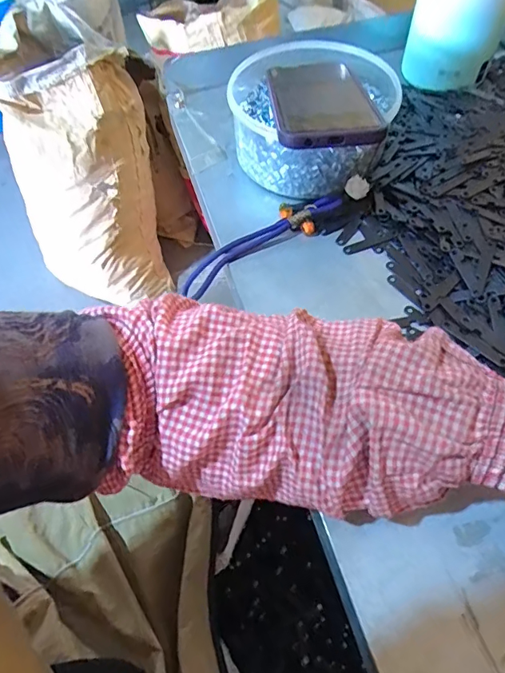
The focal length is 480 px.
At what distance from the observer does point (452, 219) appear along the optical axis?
0.396 meters

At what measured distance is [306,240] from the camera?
0.411 m

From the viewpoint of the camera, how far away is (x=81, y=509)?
458mm

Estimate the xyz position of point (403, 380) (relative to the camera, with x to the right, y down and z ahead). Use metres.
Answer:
(0.077, 0.022, 0.241)

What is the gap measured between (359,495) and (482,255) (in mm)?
224

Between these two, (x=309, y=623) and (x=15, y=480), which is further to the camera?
(x=309, y=623)

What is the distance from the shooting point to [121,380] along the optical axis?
0.258m

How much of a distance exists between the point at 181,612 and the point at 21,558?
153 mm

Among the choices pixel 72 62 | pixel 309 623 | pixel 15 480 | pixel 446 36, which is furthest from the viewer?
pixel 72 62

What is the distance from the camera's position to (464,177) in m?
0.422

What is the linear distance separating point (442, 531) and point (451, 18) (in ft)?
1.532

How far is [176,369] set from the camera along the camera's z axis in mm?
265

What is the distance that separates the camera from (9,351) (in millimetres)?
225

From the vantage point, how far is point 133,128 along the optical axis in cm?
115.3

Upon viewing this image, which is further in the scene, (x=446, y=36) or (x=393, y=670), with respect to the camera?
(x=446, y=36)

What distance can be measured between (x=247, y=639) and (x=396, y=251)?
49.7 cm

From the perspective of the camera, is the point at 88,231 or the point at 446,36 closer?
the point at 446,36

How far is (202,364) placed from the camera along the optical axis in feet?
0.859

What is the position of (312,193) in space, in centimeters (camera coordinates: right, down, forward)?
(5.4, -13.0, 43.0)

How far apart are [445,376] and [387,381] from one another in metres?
0.029

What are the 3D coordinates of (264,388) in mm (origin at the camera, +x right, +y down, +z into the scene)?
(6, 28, 260)

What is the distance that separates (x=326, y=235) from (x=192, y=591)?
346 mm

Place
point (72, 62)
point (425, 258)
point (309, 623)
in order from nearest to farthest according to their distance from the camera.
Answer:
1. point (425, 258)
2. point (309, 623)
3. point (72, 62)
